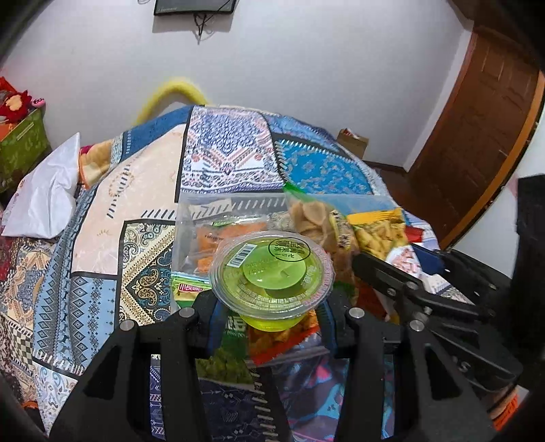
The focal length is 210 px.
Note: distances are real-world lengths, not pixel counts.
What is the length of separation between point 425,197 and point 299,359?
215.1 centimetres

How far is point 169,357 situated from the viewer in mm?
50

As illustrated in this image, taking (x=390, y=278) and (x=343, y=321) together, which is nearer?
(x=343, y=321)

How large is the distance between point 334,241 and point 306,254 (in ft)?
0.265

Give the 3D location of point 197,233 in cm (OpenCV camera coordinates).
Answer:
(-6.7, 1.2, 17.7)

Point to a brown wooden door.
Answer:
[484, 135]

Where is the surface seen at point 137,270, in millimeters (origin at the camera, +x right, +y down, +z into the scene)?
(-168, 63, 215)

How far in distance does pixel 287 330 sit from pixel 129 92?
4.328ft

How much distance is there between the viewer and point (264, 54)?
34.84 inches

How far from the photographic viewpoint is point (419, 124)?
1.473 m

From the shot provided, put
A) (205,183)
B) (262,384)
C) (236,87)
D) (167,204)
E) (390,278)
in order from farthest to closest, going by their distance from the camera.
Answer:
(236,87) → (205,183) → (167,204) → (262,384) → (390,278)

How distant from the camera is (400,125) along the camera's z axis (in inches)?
57.32

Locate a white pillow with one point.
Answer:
[43, 200]

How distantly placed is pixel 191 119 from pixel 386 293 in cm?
43.4

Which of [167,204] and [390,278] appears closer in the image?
[390,278]

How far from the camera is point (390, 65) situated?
100.5cm

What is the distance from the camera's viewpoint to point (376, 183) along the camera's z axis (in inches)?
18.72

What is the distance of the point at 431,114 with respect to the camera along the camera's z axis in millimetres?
1383

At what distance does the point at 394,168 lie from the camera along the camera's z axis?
1861mm
